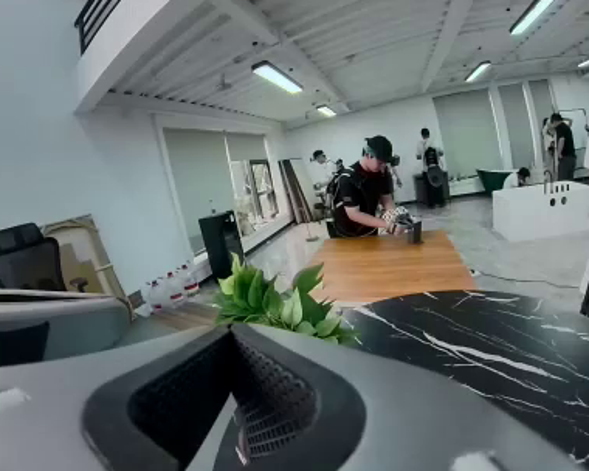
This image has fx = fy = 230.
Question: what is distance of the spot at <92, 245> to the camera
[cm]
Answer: 185.0 cm

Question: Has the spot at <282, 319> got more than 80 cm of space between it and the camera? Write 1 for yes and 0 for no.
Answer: 0

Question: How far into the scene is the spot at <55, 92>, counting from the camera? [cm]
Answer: 132.4 cm

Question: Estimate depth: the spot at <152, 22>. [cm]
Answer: 97.1 cm

